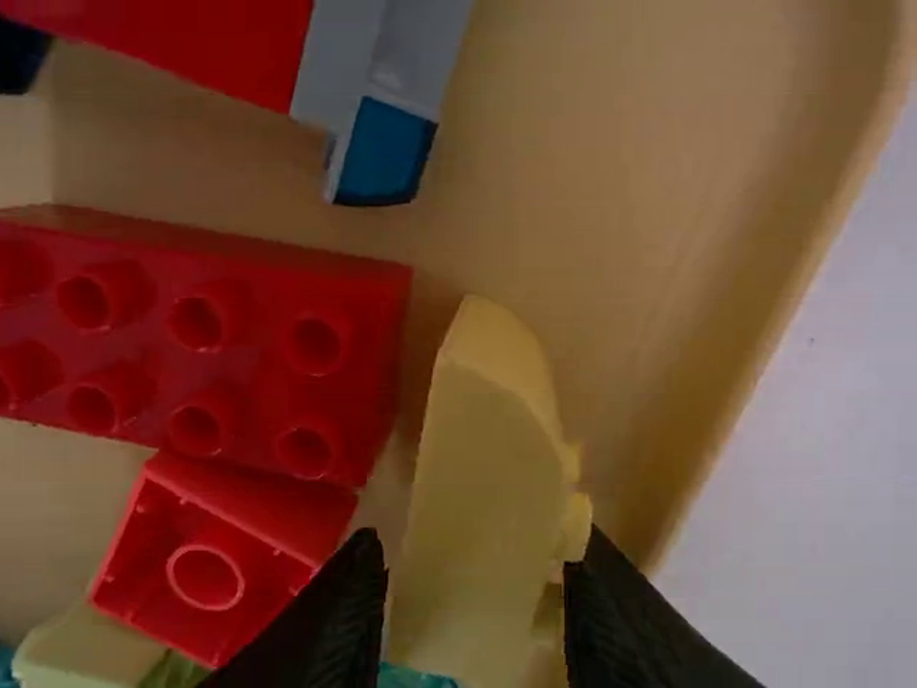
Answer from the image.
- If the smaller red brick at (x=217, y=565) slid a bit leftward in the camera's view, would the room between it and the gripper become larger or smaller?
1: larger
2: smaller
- 1
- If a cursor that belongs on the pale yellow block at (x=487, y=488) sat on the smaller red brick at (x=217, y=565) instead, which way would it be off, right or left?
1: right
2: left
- 2
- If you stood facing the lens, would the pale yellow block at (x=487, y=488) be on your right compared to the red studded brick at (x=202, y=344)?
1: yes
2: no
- 2
